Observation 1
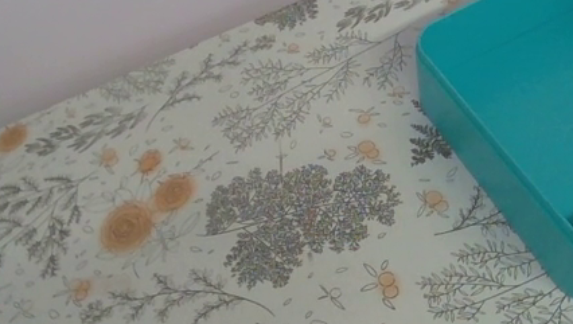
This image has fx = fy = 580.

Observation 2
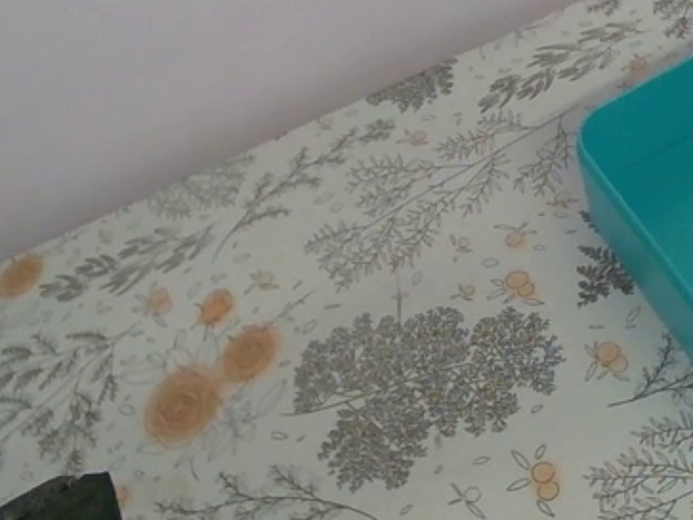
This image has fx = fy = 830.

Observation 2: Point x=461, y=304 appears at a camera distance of 15.9 inches.
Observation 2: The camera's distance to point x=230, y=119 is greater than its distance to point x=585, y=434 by 6.9 inches.
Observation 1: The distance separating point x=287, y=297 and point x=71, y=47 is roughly 11.1 inches.
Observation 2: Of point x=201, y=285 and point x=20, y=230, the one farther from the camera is point x=20, y=230.
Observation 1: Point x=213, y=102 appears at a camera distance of 18.0 inches.
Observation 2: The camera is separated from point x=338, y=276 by 17.4 inches.
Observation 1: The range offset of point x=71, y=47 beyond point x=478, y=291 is 5.9 inches.
